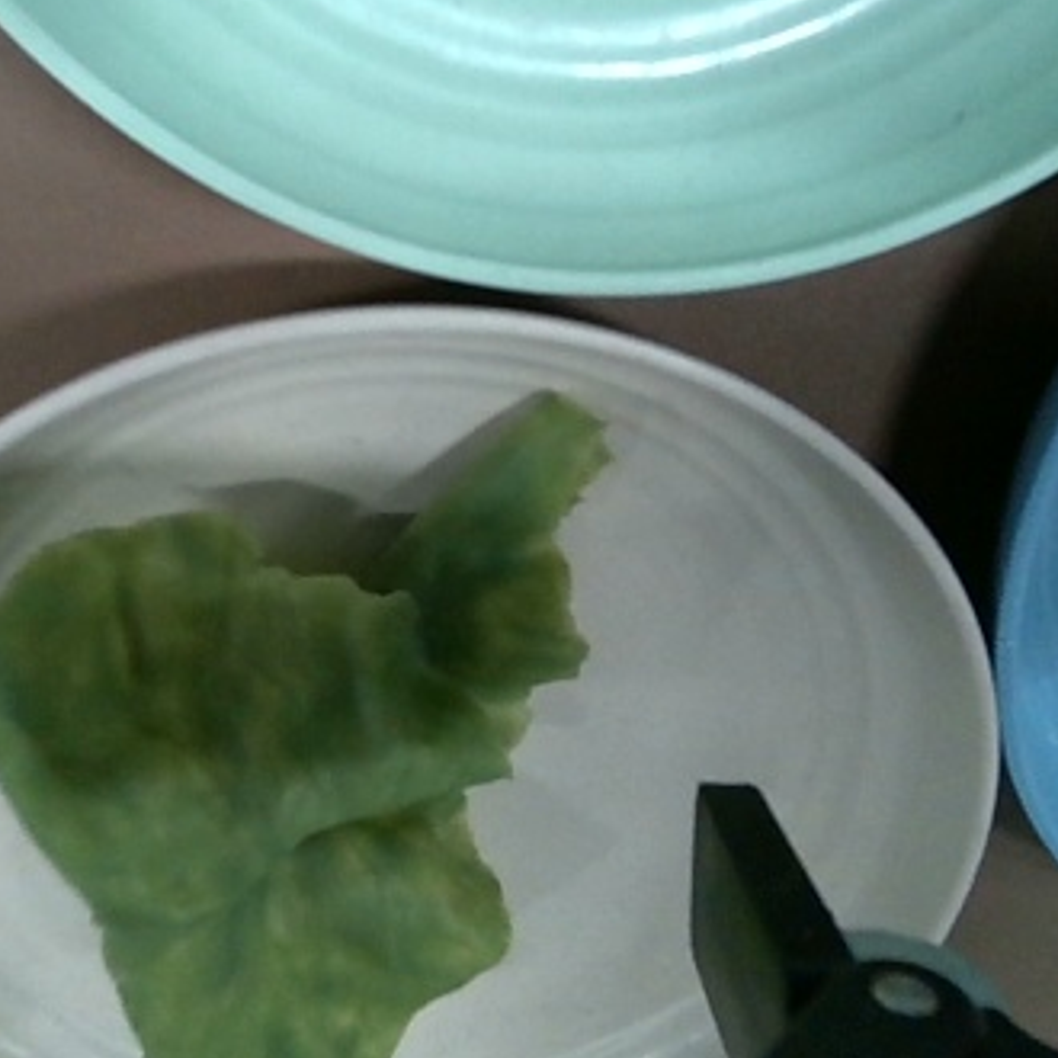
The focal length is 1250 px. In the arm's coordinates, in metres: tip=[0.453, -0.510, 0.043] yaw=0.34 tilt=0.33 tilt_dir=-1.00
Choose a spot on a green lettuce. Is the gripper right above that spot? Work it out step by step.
Green lettuce: at (283, 777)
Where the gripper would land: (327, 776)
Error right in the image ≈ -0.006 m
Error up in the image ≈ 0.001 m
Image right, in the arm's axes = (cos(yaw), sin(yaw)) = (cos(0.34), sin(0.34)) = (0.943, 0.333)
Image up, in the arm's axes = (-sin(yaw), cos(yaw)) = (-0.333, 0.943)
Move = error right · image right + error up · image up = -0.006 · (0.943, 0.333) + 0.001 · (-0.333, 0.943) = (-0.006, -0.001) m
New position = tip + move = (0.453, -0.510) + (-0.006, -0.001) = (0.447, -0.511) m
Length of the move = √((-0.006)² + (-0.001)²) = 0.006 m
Lined up (within 0.02 m)? 0.006 < 0.02, so yes
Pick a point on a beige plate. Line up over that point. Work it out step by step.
Beige plate: at (783, 585)
Where the gripper would land: (327, 776)
Error right in the image ≈ 0.076 m
Error up in the image ≈ 0.008 m
Image right, in the arm's axes = (cos(yaw), sin(yaw)) = (cos(0.34), sin(0.34)) = (0.943, 0.333)
Image up, in the arm's axes = (-sin(yaw), cos(yaw)) = (-0.333, 0.943)
Move = error right · image right + error up · image up = 0.076 · (0.943, 0.333) + 0.008 · (-0.333, 0.943) = (0.069, 0.033) m
New position = tip + move = (0.453, -0.510) + (0.069, 0.033) = (0.522, -0.477) m
Length of the move = √(0.069² + 0.033²) = 0.076 m
Lined up before the move (within 0.02 m)? 0.076 ≥ 0.02, so no
